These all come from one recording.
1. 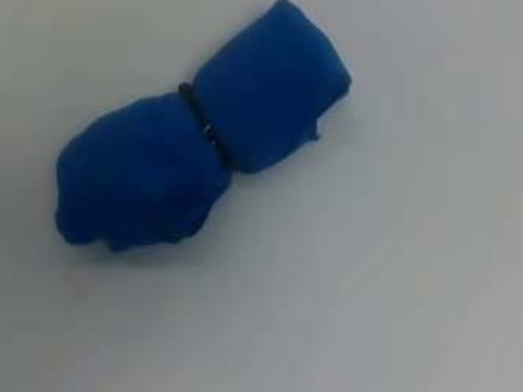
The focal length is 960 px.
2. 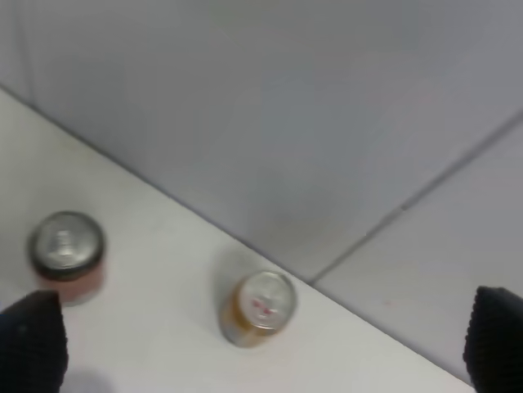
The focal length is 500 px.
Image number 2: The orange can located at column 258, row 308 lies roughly 349 mm from the fingertips.
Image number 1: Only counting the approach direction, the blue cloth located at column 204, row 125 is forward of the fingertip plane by 329 mm.
